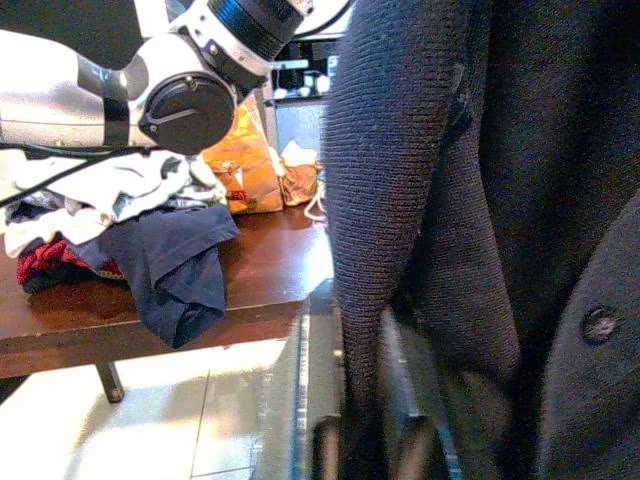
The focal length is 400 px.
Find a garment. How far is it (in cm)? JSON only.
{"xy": [165, 252], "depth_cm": 57.4}
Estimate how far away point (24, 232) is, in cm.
57.5
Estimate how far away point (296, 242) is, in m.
0.79
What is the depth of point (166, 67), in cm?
28.6
